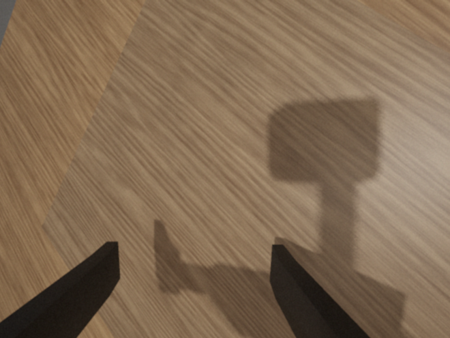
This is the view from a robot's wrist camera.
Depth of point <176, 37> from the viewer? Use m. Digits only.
0.199
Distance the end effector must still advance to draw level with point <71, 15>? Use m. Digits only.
0.133
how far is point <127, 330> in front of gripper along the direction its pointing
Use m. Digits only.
0.071
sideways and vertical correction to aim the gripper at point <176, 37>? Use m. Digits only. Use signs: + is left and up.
(0.015, 0.133)
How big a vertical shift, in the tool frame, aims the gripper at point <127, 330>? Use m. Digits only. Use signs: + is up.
-0.105
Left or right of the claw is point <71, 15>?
left
